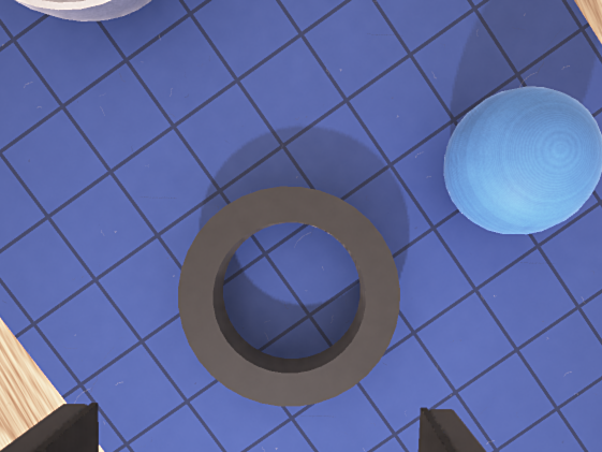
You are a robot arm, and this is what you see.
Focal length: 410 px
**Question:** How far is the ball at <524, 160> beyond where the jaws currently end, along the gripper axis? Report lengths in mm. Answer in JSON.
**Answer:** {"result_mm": 63}

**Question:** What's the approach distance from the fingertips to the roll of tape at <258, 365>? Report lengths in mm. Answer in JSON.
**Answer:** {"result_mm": 104}

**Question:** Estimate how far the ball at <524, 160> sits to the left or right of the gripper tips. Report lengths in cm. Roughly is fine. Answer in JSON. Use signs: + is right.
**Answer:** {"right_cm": 10}

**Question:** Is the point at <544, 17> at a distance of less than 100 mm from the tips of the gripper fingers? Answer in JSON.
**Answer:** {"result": false}

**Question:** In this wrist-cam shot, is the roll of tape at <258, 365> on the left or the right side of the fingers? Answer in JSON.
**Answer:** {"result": "left"}

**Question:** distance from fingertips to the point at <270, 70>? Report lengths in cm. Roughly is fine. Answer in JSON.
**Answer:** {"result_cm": 19}

